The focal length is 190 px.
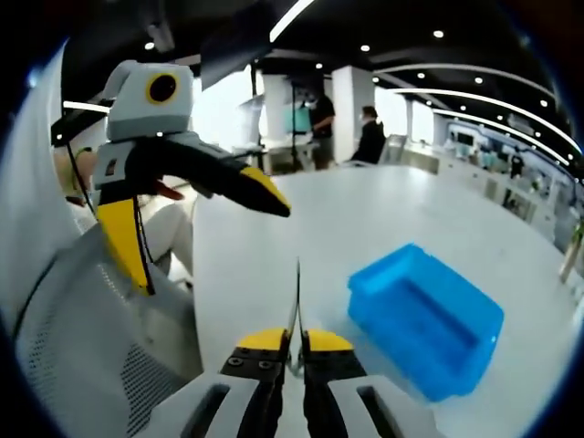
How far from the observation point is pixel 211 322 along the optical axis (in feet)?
0.655

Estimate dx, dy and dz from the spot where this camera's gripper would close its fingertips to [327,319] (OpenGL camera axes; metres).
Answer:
(0.034, -0.034, -0.078)

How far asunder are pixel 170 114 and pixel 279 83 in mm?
4433

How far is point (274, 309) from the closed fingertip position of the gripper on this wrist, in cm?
10.1

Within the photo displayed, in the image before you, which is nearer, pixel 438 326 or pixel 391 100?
pixel 438 326

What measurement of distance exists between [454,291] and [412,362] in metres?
0.111

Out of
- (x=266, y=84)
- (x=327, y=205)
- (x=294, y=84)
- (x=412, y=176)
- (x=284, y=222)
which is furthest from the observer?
(x=266, y=84)

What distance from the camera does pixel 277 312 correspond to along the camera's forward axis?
0.708ft

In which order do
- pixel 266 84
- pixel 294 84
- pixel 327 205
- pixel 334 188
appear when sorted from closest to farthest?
pixel 327 205
pixel 334 188
pixel 294 84
pixel 266 84

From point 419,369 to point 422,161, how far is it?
331.4 centimetres

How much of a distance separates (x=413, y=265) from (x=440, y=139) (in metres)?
6.405

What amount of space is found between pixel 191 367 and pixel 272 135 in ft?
14.003

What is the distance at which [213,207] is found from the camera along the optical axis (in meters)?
0.509

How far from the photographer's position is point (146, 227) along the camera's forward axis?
0.760 m

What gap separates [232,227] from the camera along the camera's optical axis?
40.1 centimetres

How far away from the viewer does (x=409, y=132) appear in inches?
163.61

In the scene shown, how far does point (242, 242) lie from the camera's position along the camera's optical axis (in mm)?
348

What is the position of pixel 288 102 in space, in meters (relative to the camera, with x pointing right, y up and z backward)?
(-0.053, 1.398, -1.686)

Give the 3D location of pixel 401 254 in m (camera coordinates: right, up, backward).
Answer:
(0.136, -0.024, -0.219)

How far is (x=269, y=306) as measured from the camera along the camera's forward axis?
0.733 feet

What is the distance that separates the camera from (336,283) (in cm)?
25.1

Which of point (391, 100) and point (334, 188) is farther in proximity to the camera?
point (391, 100)

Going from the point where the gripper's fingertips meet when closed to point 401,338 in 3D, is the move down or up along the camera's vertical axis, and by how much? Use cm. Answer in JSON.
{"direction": "down", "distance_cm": 2.8}

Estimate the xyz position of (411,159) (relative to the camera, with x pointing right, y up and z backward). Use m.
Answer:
(1.976, 1.281, -2.619)

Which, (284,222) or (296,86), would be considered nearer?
(284,222)

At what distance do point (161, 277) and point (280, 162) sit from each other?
261.6 centimetres

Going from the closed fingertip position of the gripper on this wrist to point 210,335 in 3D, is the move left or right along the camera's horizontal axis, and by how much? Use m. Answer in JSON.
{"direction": "left", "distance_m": 0.099}
